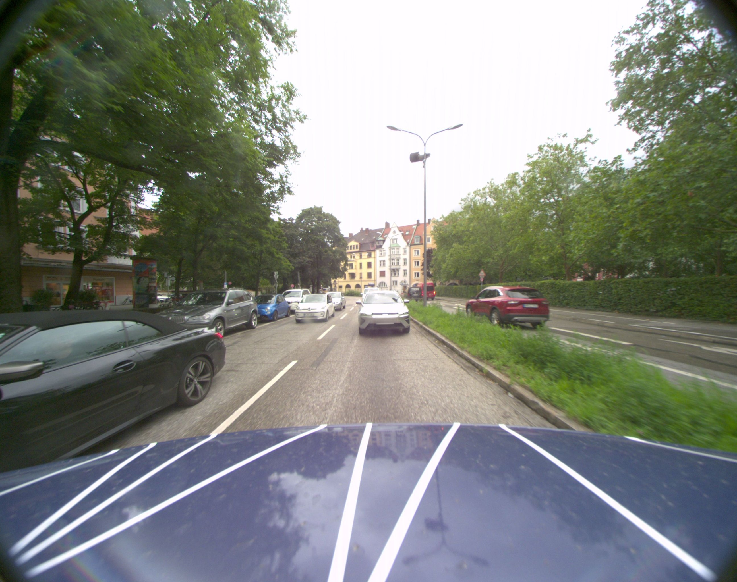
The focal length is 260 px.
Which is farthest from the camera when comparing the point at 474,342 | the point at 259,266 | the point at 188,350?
the point at 259,266

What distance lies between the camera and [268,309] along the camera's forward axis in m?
13.5

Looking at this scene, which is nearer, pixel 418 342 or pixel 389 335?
pixel 418 342

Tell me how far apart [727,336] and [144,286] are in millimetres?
29809

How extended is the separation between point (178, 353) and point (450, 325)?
8388 mm

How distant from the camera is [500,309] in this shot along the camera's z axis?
31.7ft

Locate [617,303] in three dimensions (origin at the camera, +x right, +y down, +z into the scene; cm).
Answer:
(1348, 50, 1409)

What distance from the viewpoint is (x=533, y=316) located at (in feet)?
28.0

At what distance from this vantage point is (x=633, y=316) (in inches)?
518

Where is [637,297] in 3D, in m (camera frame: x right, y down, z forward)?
(13.45, 0.19, 13.04)

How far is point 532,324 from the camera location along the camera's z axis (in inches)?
334

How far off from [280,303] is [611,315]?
60.4 ft

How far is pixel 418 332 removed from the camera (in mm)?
9851

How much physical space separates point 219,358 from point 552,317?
9.42m

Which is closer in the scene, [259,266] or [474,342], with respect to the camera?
[474,342]

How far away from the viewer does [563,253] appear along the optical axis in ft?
75.6

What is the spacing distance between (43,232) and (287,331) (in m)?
16.9

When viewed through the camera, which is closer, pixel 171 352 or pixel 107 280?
pixel 171 352

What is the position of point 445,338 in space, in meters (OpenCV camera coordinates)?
(2.29, 1.36, 7.85)

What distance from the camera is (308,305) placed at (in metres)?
13.2

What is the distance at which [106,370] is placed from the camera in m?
2.73

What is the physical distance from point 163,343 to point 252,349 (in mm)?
4587

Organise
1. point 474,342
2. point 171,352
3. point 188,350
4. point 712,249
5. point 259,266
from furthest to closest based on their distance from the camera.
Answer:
point 712,249 > point 259,266 > point 474,342 > point 188,350 > point 171,352
